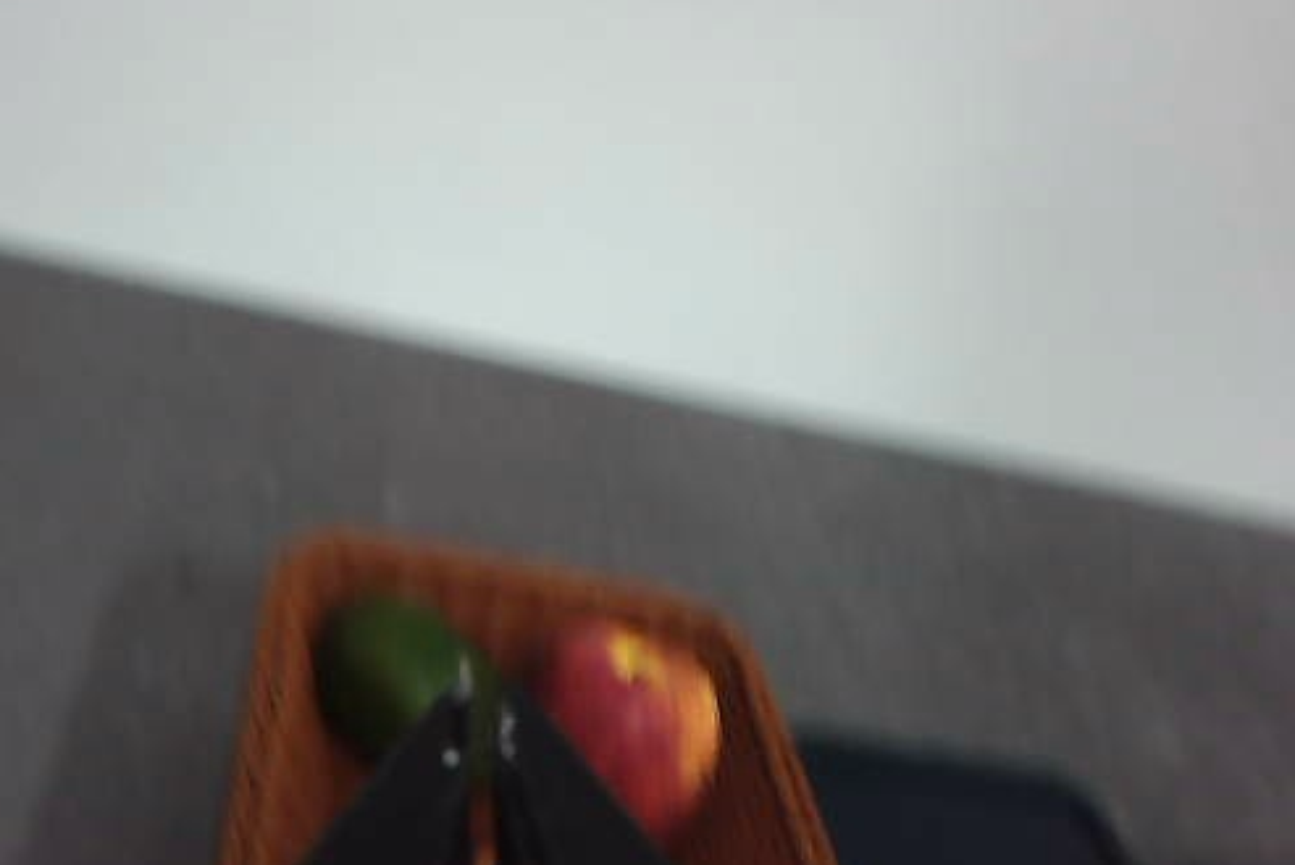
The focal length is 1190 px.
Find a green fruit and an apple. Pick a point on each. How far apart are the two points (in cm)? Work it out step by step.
Green fruit: at (387, 661), depth ≈ 42.3 cm
Apple: at (631, 700), depth ≈ 41.0 cm
Offset across the image ≈ 8.6 cm
Depth offset = 42.3 - 41.0 = 1.3 cm
Total distance = √(offset across the image² + depth offset²) = √(8.6² + 1.3²) = 8.7 cm
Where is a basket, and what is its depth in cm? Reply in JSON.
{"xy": [755, 847], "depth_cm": 41.6}
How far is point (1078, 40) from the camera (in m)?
0.703
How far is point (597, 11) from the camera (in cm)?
67.8
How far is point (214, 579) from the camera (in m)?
0.531
